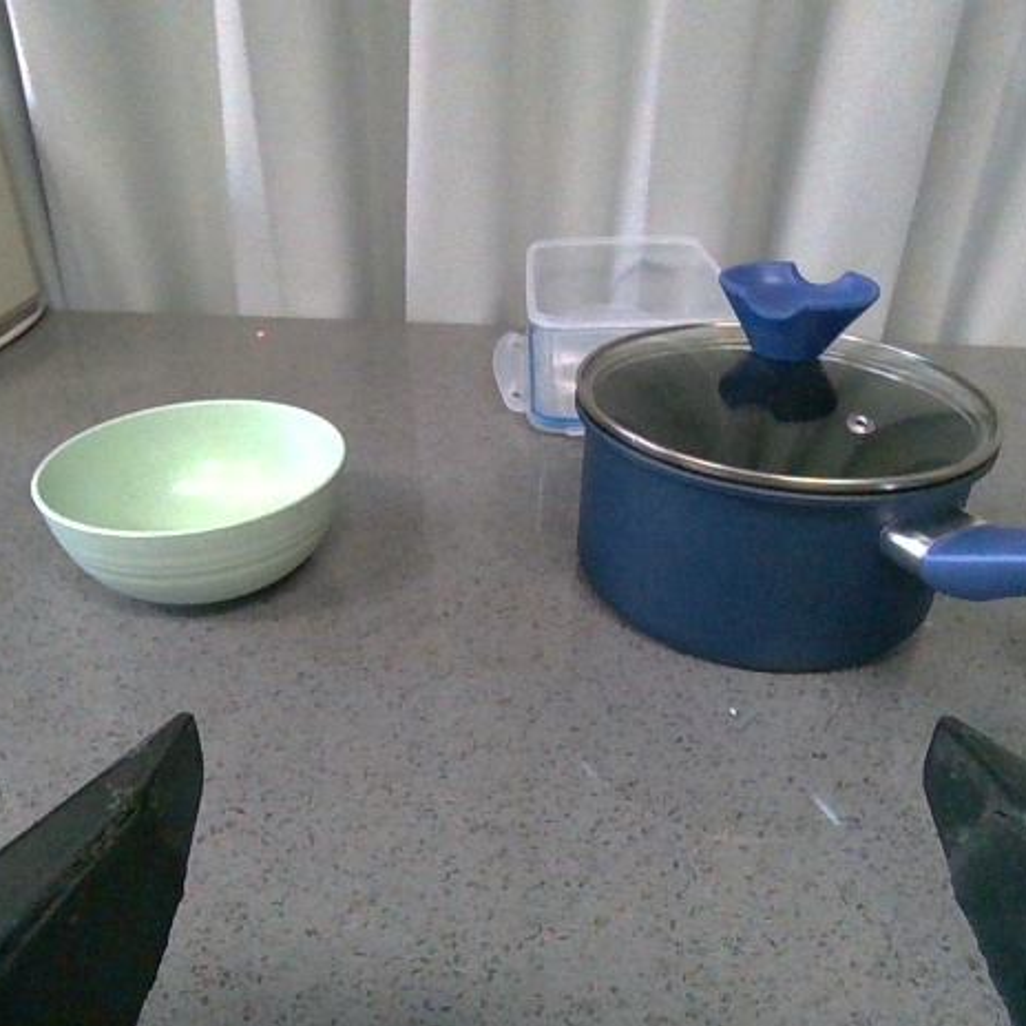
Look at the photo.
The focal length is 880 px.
With sorted(objs, key=lambda o: o.x), would the green bowl at column 191, row 503 appear before or after a detection at the image's centre column?

Before

Would a gripper nudging the green bowl at column 191, row 503 straight to the image's vertical midline push it left or right?

Right

